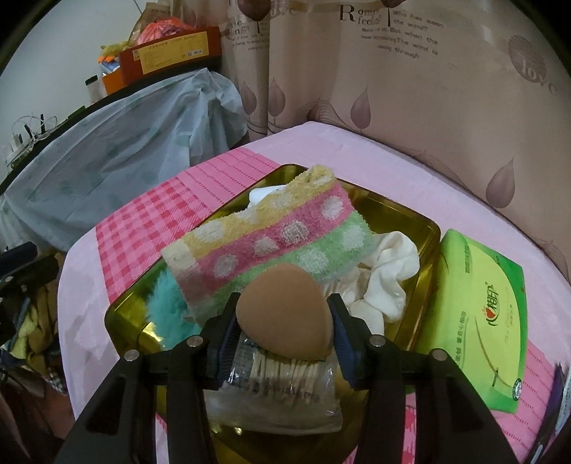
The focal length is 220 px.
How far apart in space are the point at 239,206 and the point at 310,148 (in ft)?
0.75

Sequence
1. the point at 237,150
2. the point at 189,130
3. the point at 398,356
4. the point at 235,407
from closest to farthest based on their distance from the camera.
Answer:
the point at 398,356 < the point at 235,407 < the point at 237,150 < the point at 189,130

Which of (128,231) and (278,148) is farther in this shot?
(278,148)

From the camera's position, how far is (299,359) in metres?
0.09

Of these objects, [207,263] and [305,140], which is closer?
[207,263]

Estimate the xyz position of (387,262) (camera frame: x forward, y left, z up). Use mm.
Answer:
(145, -73, -21)

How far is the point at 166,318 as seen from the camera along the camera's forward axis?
131 millimetres

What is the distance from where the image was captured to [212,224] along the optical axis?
113 millimetres

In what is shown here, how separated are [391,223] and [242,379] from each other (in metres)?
0.18

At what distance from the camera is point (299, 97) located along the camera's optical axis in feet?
1.45

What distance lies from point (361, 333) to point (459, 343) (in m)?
0.07

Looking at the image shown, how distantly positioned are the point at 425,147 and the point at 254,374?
0.40 m

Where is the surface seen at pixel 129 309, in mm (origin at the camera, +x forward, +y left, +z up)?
(128, 118, -57)

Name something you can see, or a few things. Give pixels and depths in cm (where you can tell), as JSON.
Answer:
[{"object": "teal puff", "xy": [167, 310], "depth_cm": 13.3}, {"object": "clear bag", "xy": [278, 396]}, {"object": "tray", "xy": [403, 214], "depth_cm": 18.3}, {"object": "green pack", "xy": [474, 321]}, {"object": "tan sponge", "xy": [285, 314], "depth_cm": 8.6}, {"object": "striped towel", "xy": [271, 243], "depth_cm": 12.2}]

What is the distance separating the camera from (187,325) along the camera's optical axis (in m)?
0.13

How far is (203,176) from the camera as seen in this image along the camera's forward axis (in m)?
0.32

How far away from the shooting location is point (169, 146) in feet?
2.02

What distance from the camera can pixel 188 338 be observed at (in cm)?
7.5
